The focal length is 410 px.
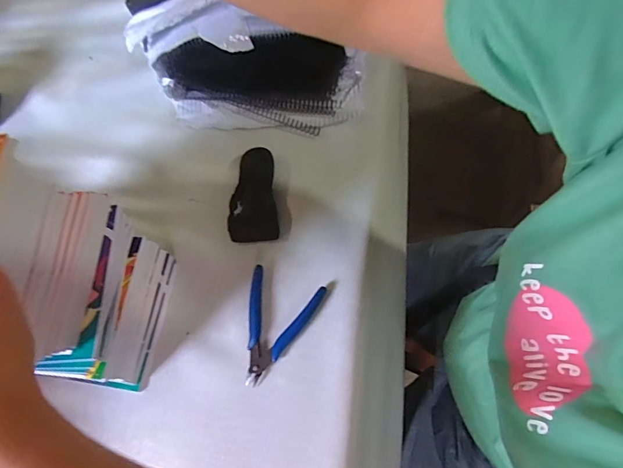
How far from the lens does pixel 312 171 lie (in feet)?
1.649

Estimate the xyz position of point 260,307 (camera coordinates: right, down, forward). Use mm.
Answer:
(-57, 82, 453)

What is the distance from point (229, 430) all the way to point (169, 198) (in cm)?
28.9

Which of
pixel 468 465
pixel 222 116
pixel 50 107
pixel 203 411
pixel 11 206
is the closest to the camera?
pixel 11 206

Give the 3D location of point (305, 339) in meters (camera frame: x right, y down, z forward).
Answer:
(-0.006, 0.112, 0.432)

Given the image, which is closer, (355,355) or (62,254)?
(62,254)

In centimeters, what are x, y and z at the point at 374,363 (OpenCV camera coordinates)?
(6.8, 13.9, 43.9)

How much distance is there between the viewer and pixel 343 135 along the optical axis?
20.27 inches

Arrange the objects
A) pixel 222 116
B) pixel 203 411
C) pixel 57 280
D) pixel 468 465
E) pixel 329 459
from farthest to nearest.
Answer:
1. pixel 222 116
2. pixel 468 465
3. pixel 203 411
4. pixel 329 459
5. pixel 57 280

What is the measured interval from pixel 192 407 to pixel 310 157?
0.316m

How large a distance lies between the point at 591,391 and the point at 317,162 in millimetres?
359

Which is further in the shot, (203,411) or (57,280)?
(203,411)

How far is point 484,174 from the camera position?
1.151 m

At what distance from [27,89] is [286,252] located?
524 millimetres

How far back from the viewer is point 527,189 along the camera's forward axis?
1.157 metres

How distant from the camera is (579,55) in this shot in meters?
0.194

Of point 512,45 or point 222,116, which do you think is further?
point 222,116

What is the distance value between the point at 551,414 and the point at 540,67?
19.7 cm

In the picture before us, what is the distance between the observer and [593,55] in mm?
191

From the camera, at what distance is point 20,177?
303mm

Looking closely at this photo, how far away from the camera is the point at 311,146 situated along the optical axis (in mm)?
519

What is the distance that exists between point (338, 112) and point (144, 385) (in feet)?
1.311

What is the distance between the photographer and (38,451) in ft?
0.536
